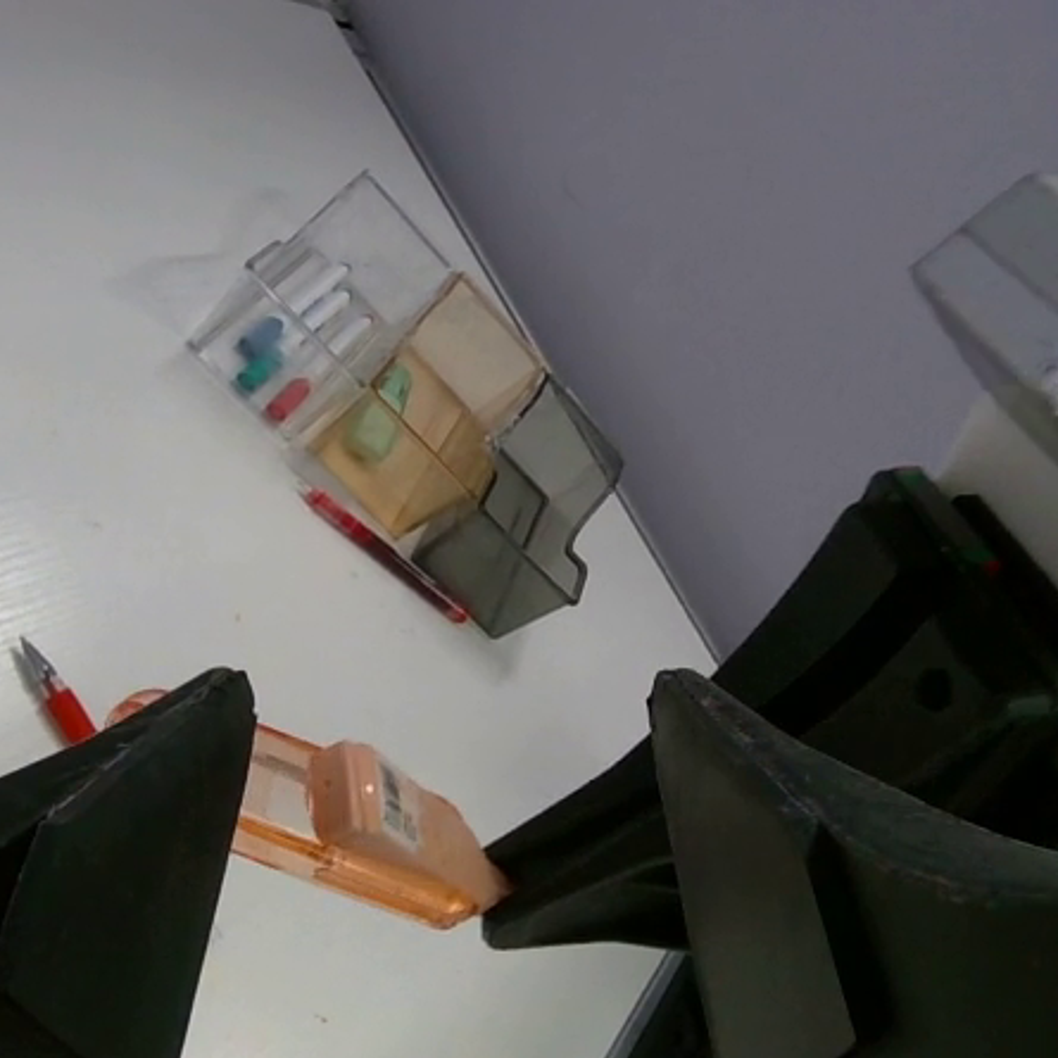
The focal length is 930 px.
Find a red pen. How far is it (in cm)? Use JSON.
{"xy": [319, 500], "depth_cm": 49.2}
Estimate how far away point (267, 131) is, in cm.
60.5
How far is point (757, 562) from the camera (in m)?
0.76
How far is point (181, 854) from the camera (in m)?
0.12
